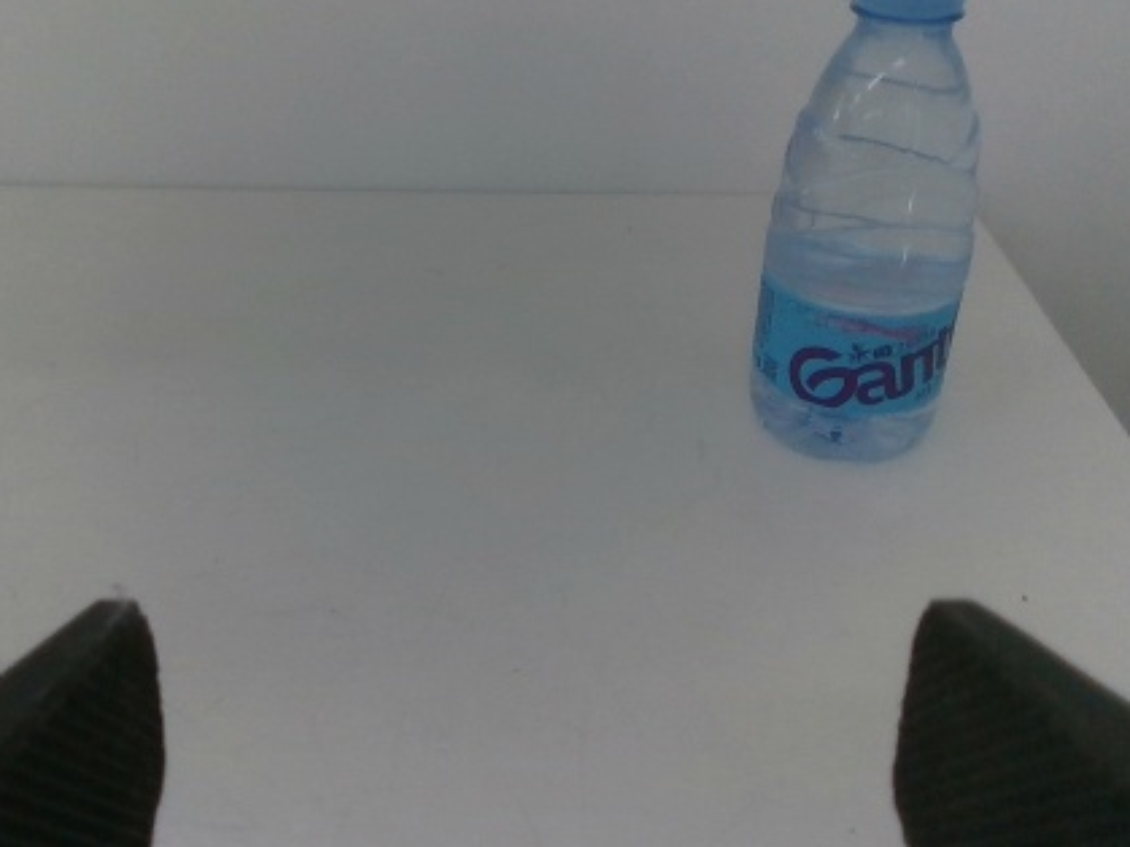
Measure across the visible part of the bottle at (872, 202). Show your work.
Physical size ≈ 6.1 cm
Endpoints: (780, 187), (972, 219)
Apparent size = √((972 − 780)² + (219 − 187)²) = 195 px
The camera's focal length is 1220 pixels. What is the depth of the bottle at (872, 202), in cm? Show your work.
Depth = focal length × physical size / apparent size = 1220 × 6.1 / 195 = 38.2 cm
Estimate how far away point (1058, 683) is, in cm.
9.6
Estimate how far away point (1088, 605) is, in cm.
36.8
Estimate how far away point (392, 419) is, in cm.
45.5
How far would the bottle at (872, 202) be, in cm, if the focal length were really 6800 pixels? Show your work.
Depth = focal length × physical size / apparent size = 6800 × 6.1 / 195 = 212.7 cm
